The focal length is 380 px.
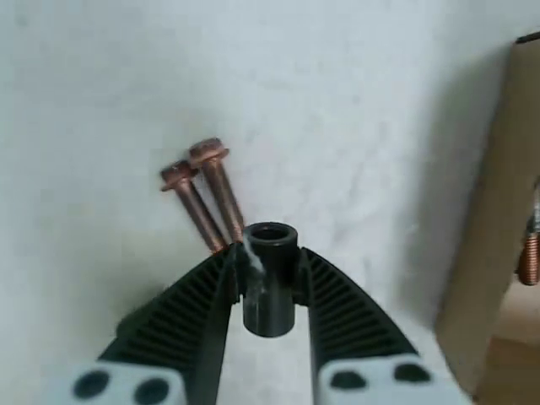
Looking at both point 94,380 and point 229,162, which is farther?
point 229,162

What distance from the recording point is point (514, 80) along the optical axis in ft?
0.529

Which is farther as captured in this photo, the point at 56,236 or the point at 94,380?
the point at 56,236

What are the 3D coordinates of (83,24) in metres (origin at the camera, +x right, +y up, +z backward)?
(-0.093, 0.086, -0.183)

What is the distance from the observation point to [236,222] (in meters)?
0.193

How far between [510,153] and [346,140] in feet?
0.227

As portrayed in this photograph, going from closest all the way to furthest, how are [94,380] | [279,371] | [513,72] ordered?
[94,380] < [513,72] < [279,371]

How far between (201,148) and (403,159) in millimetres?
98

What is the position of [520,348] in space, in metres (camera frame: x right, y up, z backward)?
(0.129, -0.078, -0.203)

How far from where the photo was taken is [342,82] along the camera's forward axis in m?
0.178

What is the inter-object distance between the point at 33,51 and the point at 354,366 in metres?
0.207

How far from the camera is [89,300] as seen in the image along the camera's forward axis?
0.223 m

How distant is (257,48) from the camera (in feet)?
0.580

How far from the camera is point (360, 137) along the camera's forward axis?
0.185m

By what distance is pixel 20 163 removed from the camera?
204mm

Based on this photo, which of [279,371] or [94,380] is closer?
[94,380]

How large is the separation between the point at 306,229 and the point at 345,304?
100 mm

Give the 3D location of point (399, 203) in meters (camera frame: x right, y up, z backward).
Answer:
(0.062, -0.001, -0.193)

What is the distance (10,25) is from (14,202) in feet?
0.301

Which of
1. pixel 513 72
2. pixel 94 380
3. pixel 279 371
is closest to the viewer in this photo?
pixel 94 380

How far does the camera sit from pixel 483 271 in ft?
0.561

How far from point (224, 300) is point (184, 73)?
0.387 ft

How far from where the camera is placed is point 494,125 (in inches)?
6.85
